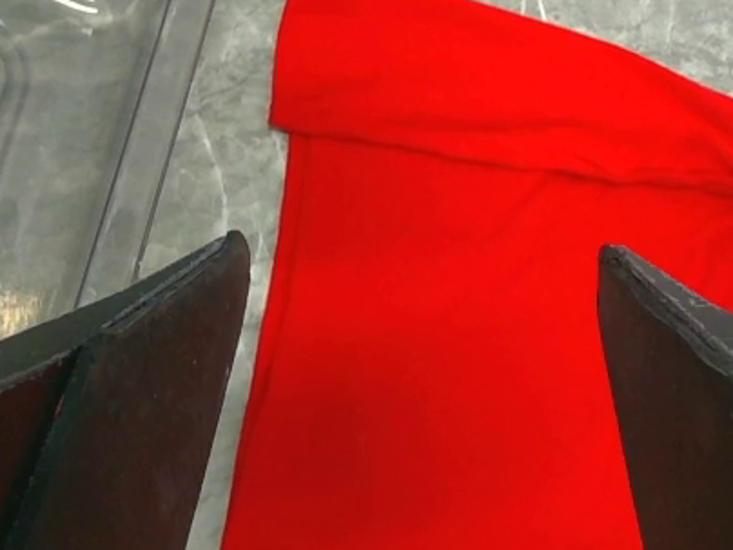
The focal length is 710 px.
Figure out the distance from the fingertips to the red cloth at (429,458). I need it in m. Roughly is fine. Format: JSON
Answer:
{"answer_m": 0.24}
